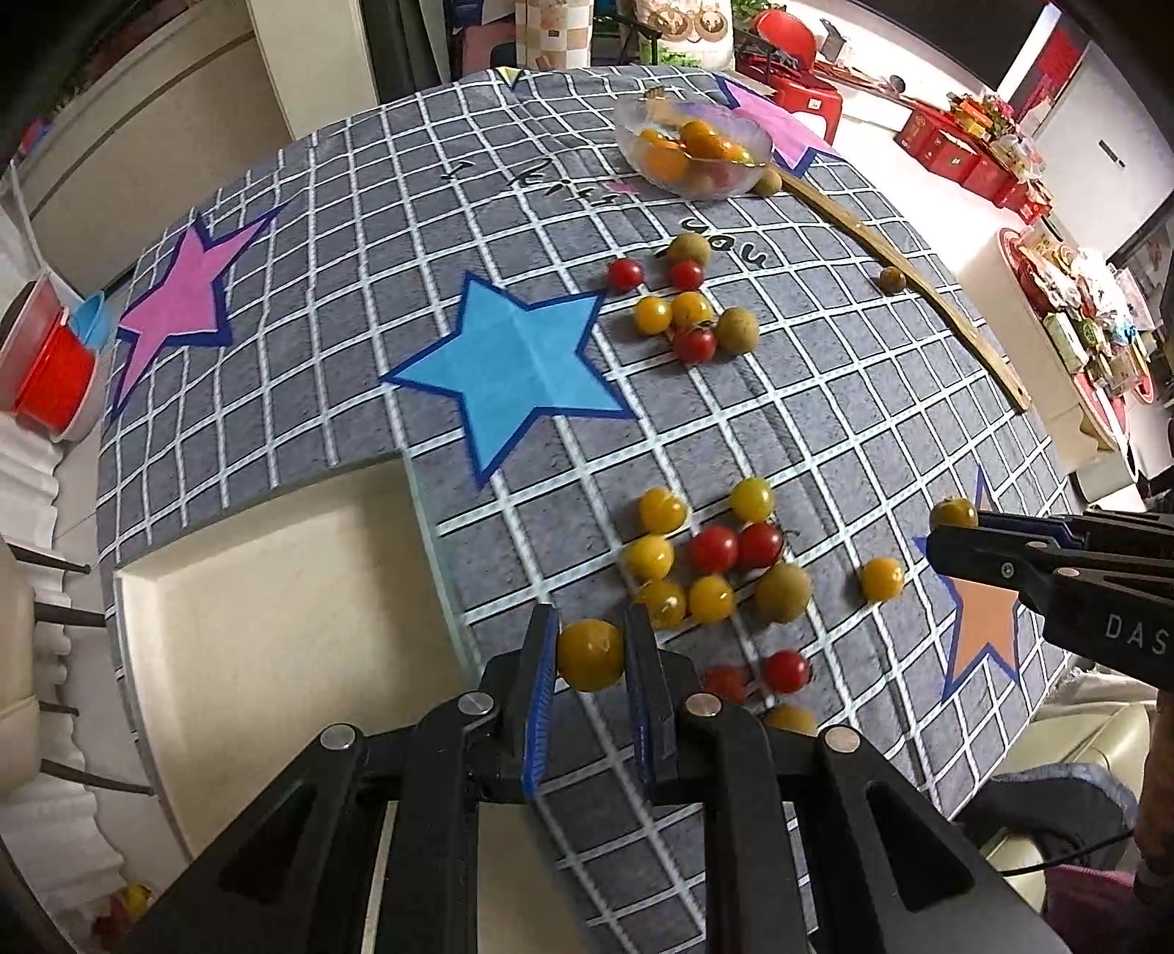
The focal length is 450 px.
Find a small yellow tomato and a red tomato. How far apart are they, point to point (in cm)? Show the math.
Small yellow tomato: at (650, 558), depth ≈ 19.2 cm
Red tomato: at (715, 548), depth ≈ 19.5 cm
Offset across the image ≈ 3.0 cm
Depth offset = 19.5 − 19.2 = 0.3 cm
Total distance = √(offset across the image² + depth offset²) = √(3.0² + 0.3²) = 3.0 cm
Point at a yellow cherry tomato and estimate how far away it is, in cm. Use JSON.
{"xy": [588, 654], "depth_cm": 10.9}
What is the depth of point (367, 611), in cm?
18.8
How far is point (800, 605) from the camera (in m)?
0.18
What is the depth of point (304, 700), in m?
0.17
